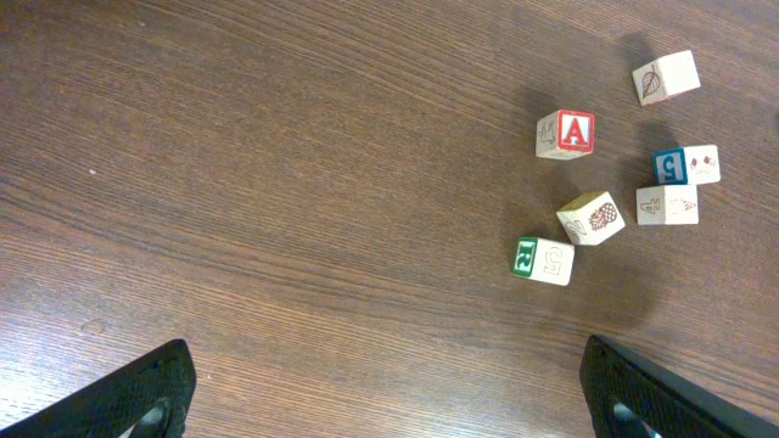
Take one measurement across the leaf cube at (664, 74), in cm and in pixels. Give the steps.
Real span ≈ 3.2 cm
Edge pixels: (660, 58), (671, 96)
Span in the image = sqrt((671 - 660)^2 + (96 - 58)^2) = 40 px
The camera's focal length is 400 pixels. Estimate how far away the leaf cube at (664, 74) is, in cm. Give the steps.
Distance from the camera = focal length * real span / span in the image = 400 * 3.2 / 40 = 32.0 cm
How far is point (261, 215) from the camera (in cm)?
28.3
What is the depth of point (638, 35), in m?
0.345
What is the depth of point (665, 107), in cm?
34.6
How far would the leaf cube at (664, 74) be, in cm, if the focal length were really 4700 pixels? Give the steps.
Distance from the camera = focal length * real span / span in the image = 4700 * 3.2 / 40 = 376.0 cm
